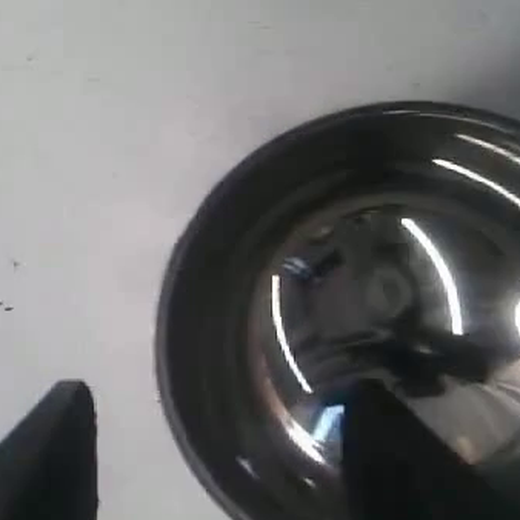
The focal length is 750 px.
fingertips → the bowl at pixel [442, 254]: 9.1 centimetres.
